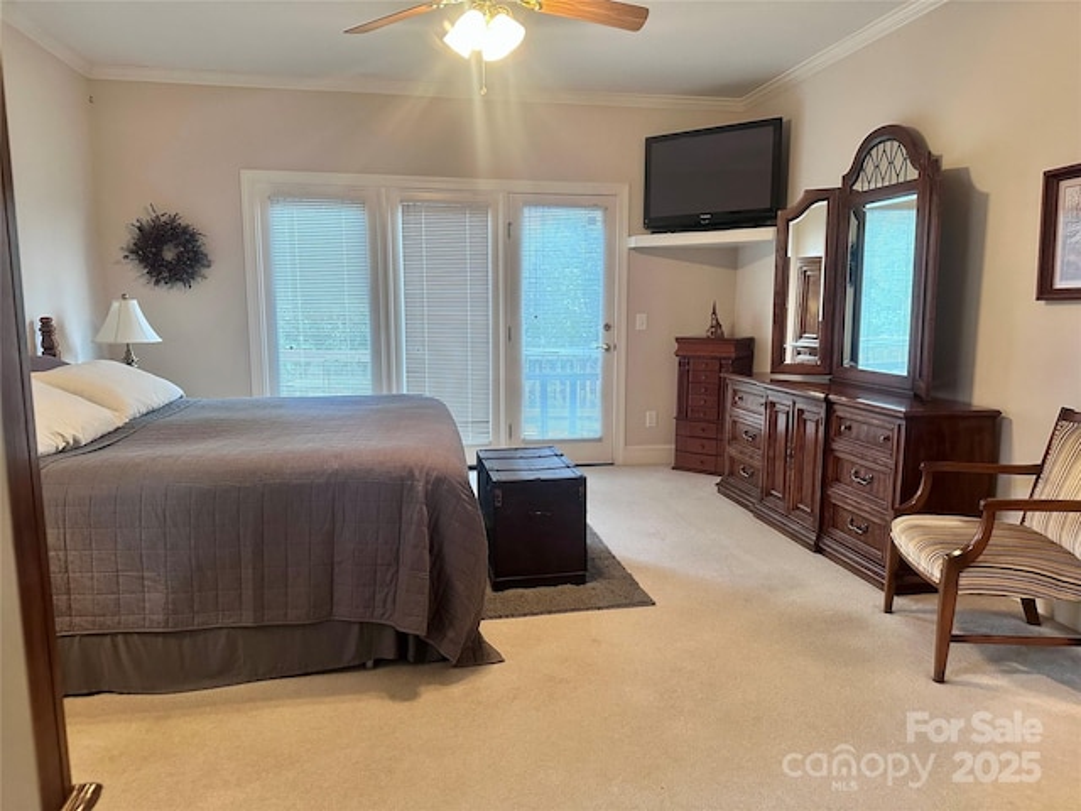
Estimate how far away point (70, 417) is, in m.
2.41
